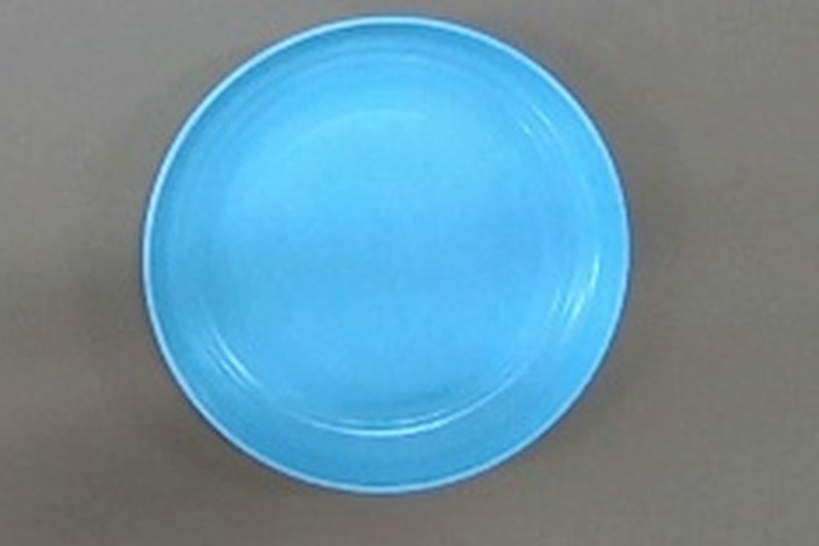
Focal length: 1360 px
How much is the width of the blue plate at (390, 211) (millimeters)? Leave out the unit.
196
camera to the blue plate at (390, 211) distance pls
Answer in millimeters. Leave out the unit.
565
